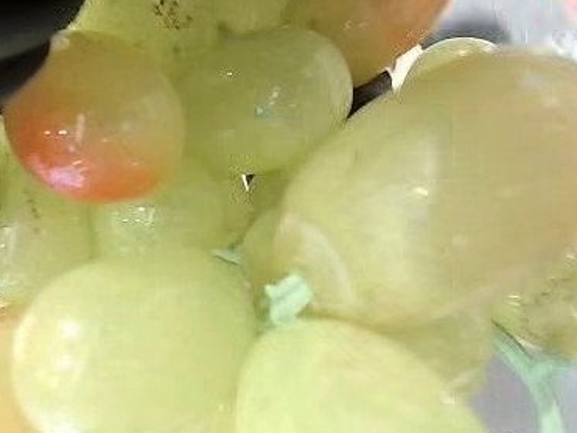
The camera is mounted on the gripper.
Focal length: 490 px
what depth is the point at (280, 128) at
3.1 inches

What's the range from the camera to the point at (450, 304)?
2.9 inches

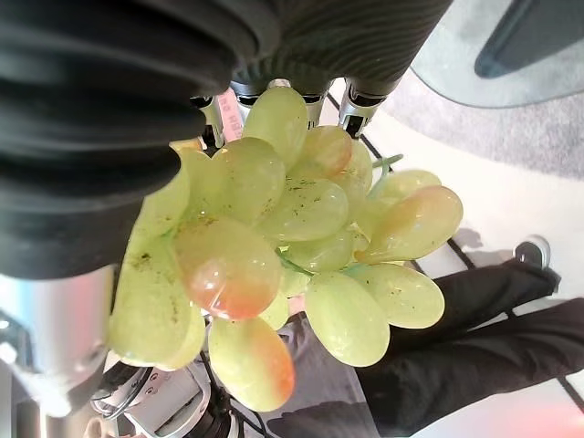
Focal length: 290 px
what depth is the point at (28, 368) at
2.4 inches

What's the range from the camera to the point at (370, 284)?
4.3 inches

